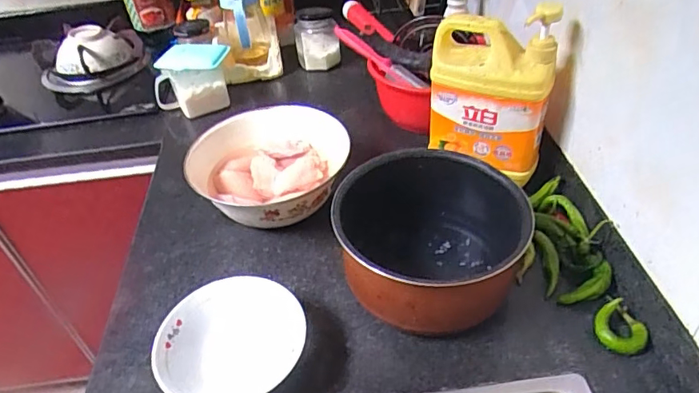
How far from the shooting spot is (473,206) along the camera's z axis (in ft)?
2.095

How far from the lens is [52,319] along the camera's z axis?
1.083 m

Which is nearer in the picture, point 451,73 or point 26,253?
point 451,73

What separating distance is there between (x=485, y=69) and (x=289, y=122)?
0.950 ft

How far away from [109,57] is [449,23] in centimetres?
72.2

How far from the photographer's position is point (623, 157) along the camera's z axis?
0.529 m

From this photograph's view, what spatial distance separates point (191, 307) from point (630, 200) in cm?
46.9

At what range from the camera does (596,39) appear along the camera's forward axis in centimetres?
56.4

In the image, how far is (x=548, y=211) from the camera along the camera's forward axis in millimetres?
643

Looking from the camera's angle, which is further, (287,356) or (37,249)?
(37,249)

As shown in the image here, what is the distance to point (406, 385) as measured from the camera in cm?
50.3

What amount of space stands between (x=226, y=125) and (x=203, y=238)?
0.166 m

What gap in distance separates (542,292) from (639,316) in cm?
9.8

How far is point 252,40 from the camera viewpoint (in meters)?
1.007

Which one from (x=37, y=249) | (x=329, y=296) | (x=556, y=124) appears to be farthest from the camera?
(x=37, y=249)

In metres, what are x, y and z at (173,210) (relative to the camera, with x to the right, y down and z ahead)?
(-0.249, 0.020, 0.722)

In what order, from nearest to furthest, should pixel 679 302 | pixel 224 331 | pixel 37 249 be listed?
pixel 679 302 < pixel 224 331 < pixel 37 249

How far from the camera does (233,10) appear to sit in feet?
3.060

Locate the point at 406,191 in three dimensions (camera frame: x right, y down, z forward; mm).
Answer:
(72, -7, 639)

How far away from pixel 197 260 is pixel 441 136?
14.12 inches

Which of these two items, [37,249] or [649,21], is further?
[37,249]

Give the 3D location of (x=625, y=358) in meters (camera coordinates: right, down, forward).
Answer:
(0.273, 0.161, 0.505)

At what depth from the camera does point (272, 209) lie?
1.999ft
